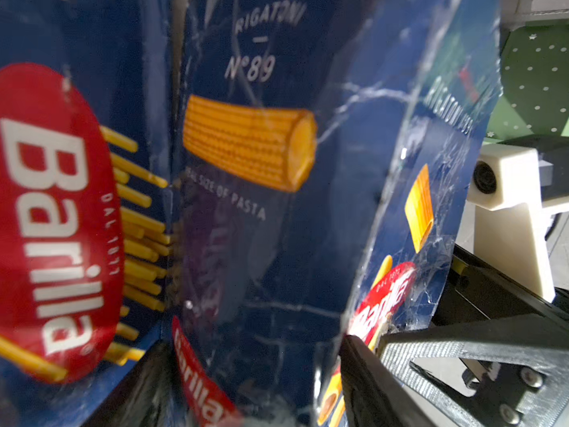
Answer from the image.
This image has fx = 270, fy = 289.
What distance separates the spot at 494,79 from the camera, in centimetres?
Approx. 12.1 centimetres.

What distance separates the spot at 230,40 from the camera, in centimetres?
Approx. 6.2 centimetres.

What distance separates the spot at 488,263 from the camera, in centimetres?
Approx. 19.8 centimetres.

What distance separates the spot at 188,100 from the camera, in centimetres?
Approx. 7.3 centimetres.

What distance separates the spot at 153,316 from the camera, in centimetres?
Approx. 9.8 centimetres.

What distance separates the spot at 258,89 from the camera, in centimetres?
Approx. 5.9 centimetres.

